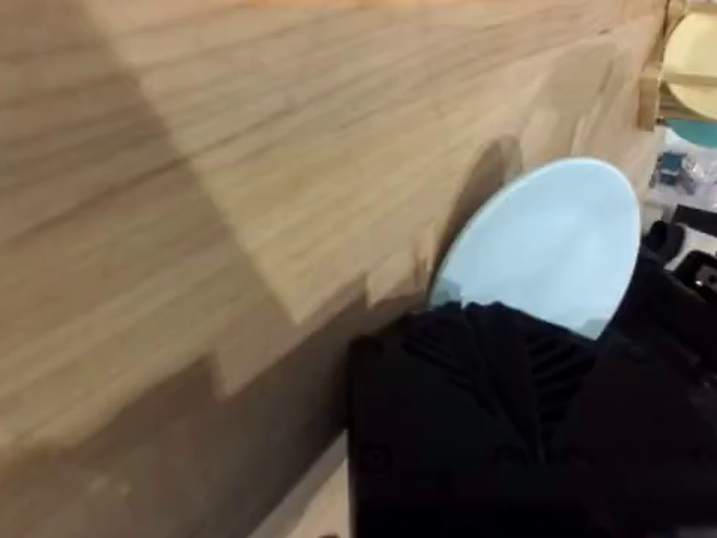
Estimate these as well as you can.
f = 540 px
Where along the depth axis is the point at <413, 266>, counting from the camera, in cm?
18.2 cm
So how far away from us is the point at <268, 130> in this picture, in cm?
10.2 cm
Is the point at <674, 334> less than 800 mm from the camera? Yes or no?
Yes
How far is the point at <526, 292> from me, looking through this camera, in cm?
21.3 cm
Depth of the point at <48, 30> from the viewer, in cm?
6.4 cm
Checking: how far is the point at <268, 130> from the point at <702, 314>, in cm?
31.2 cm
